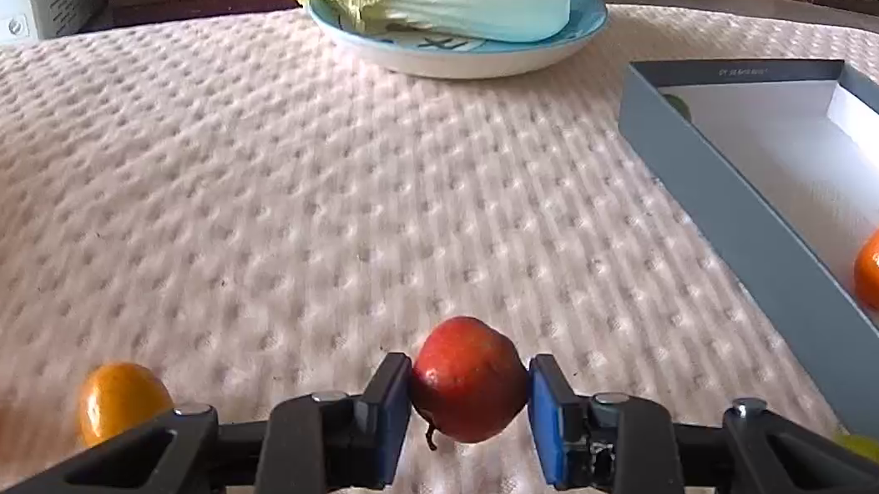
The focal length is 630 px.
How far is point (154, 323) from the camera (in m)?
0.214
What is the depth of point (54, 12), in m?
1.407
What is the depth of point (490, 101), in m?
0.358
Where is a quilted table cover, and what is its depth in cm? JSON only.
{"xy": [233, 207], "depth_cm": 27.1}
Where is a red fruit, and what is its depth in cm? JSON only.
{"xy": [470, 380], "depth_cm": 13.8}
